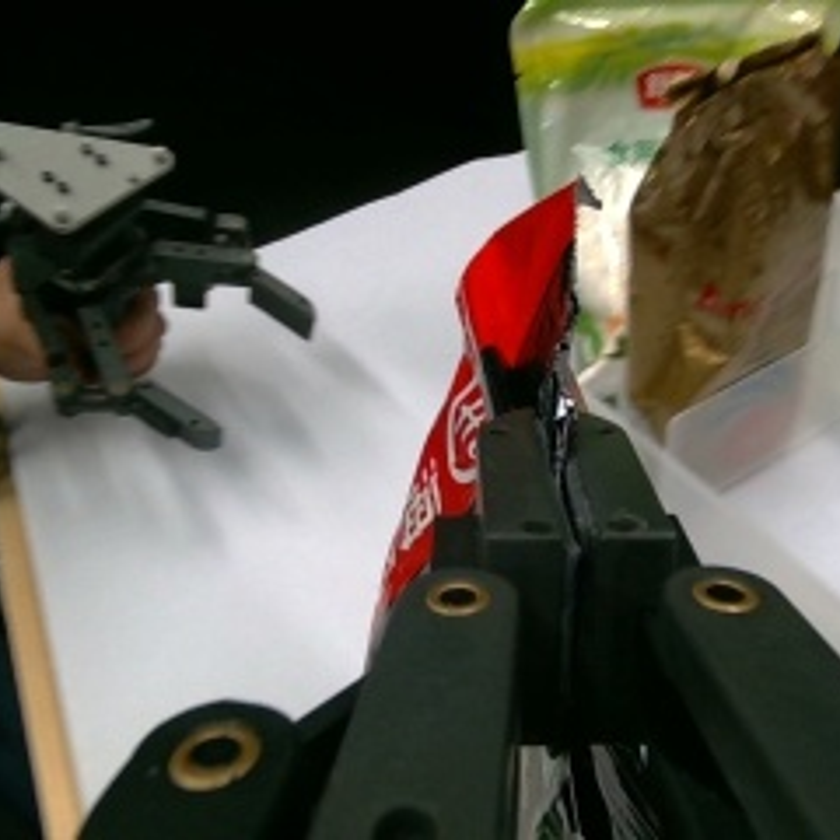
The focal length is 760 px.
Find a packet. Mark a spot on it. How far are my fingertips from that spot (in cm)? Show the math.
Where the fingertips would meet: pixel (541, 464), depth ~ 11.2 cm
Packet: pixel (733, 201), depth ~ 24.2 cm
Forward = object depth - fingertip depth = 24.2 - 11.2 = 13.0 cm
Right of the fingertips ~ 7.1 cm
Down from the fingertips ~ -7.6 cm
Total distance = sqrt(forward**2 + right**2 + down**2) = sqrt(13.0**2 + 7.1**2 + (-7.6)**2) = 16.6 cm
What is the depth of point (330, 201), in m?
1.16
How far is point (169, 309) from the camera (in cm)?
52.6
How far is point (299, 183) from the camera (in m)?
1.12
